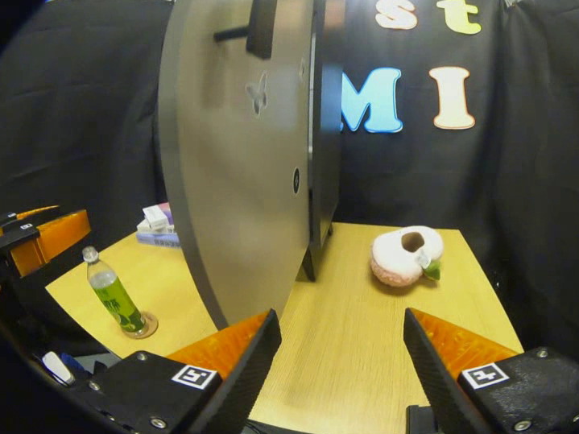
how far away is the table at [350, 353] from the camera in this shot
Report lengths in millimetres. approx. 357 mm
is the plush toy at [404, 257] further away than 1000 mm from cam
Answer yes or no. no
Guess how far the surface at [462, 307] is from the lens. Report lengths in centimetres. approx. 40.4 cm
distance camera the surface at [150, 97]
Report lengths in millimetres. approx. 924 mm
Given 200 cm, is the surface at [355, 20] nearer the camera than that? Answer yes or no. yes
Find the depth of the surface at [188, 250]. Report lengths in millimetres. approx. 152 mm
